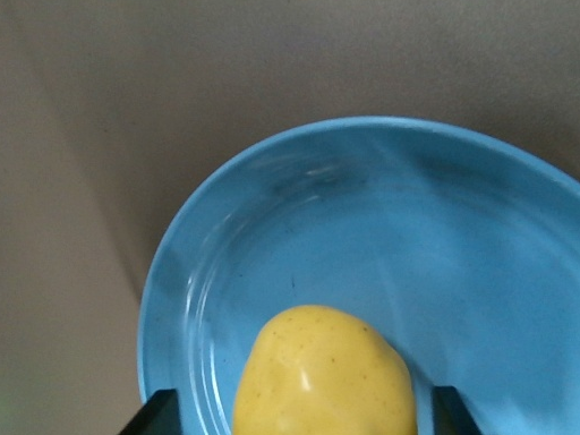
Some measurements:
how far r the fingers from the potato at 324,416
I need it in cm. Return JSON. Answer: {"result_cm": 4.7}
